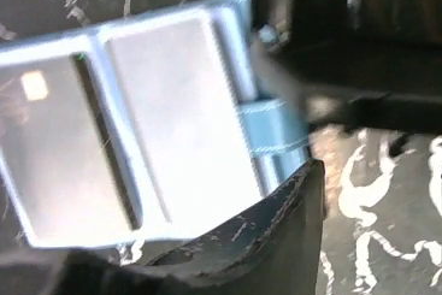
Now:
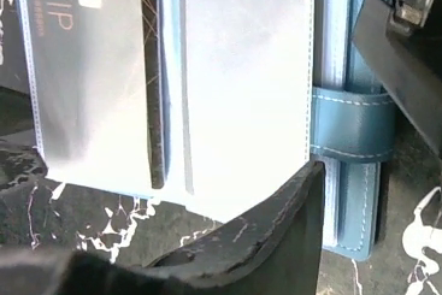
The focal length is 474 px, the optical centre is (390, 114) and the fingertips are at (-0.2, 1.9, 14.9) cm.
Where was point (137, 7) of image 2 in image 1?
[78, 87]
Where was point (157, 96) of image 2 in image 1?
[114, 155]
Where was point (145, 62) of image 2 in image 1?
[97, 129]
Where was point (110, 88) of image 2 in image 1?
[73, 160]
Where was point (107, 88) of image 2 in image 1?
[70, 161]
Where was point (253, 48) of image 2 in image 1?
[181, 90]
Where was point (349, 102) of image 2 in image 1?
[268, 108]
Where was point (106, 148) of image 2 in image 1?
[83, 211]
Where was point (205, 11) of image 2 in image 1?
[136, 73]
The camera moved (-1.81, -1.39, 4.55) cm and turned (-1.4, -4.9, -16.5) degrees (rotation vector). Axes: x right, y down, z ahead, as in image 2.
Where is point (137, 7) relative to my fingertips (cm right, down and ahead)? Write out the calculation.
Same point in image 1: (78, 87)
Lens distortion: small, but the shift is too small to rely on once the turn is undone
Estimated depth: about 16.7 cm
Right of the camera = (x - centre x) * depth / focal length = (137 - 390) * 16.7 / 474 = -8.9 cm
Down from the camera = (y - centre y) * depth / focal length = (7 - 114) * 16.7 / 474 = -3.8 cm
Offset = (right, down, depth) - fingertips = (-8.9, -3.8, 16.7) - (-0.2, 1.9, 14.9) = (-8.7, -5.7, 1.8) cm
Would closing now pinch that exact spot? no
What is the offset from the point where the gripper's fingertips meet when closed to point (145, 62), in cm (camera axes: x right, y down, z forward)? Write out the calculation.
Same point in image 1: (97, 129)
Lens distortion: small
Corrected for the turn = (97, 129) rotated by (1.4, 4.9, 16.5) degrees = (158, 43)
Disparity in y = 43 - 62 = -19 px
Pixels from centre = 43 - 114 = -71 px
Depth = (focal length * move down - pixels from centre * move ahead) / disparity = (474 * (-1.39) - (-71) * 4.55) / (-19) = (-658.86 - (-323.05)) / (-19) = -335.81 / (-19) = 17.7 cm
Right of the camera: about -9.3 cm
Down from the camera: about -2.0 cm
Offset = (right, down, depth) - fingertips = (-9.3, -2.0, 17.7) - (-0.2, 1.9, 14.9) = (-9.1, -3.9, 2.8) cm
Would closing now pinch that exact spot? no
